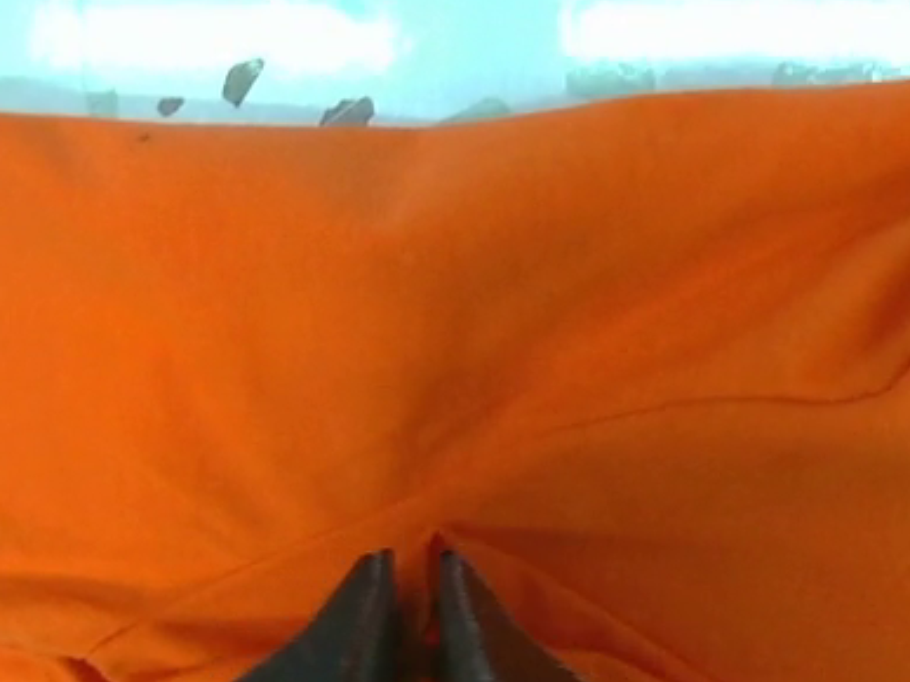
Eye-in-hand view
range to the orange cloth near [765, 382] from gripper tips ... 0.06 m
